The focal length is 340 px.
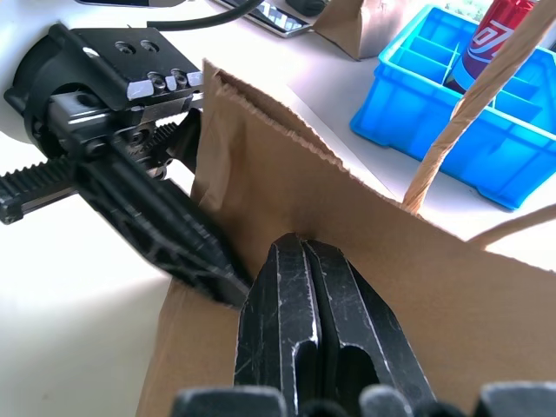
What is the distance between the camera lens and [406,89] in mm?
330

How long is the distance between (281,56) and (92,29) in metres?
0.373

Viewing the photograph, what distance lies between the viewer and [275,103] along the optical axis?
9.1cm

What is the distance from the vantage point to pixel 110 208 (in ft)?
0.360

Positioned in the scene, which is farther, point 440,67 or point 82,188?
point 440,67

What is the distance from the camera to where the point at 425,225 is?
8.6 cm

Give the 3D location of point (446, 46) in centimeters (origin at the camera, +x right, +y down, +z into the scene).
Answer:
(25.3, -23.6, 49.5)

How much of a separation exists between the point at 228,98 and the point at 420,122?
0.991 feet

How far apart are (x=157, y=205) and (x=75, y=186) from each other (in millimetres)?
31

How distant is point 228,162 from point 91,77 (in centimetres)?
5.0

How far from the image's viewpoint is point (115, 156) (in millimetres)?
109

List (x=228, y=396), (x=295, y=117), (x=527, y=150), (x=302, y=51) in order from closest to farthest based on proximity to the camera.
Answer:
(x=228, y=396), (x=295, y=117), (x=527, y=150), (x=302, y=51)

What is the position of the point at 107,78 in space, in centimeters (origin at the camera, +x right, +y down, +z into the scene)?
(-5.1, -4.0, 10.4)

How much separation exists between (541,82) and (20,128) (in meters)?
0.552

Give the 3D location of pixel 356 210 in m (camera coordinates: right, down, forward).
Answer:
(0.021, 0.001, 0.088)

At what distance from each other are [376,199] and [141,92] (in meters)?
0.080

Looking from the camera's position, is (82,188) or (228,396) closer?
(228,396)

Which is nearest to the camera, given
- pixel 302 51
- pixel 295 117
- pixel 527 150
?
pixel 295 117

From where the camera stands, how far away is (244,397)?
0.045 metres

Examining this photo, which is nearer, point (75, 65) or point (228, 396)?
point (228, 396)

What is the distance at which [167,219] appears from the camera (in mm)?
108

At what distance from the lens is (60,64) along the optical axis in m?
0.105

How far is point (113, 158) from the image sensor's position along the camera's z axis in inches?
4.27
